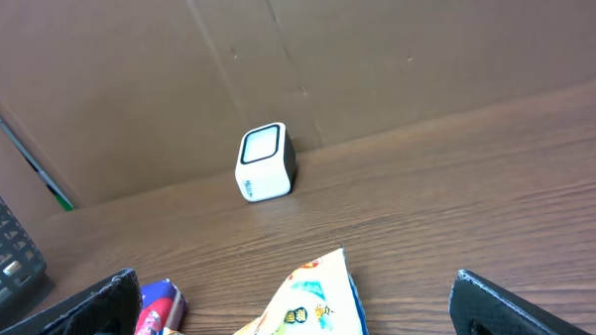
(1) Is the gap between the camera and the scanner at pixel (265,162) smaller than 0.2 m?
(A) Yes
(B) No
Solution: B
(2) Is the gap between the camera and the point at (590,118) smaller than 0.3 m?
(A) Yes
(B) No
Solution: B
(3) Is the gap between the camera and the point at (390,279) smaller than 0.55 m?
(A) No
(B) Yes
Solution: B
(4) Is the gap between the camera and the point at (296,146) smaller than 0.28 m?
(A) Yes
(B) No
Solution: B
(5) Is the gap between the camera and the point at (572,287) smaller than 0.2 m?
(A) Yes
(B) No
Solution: B
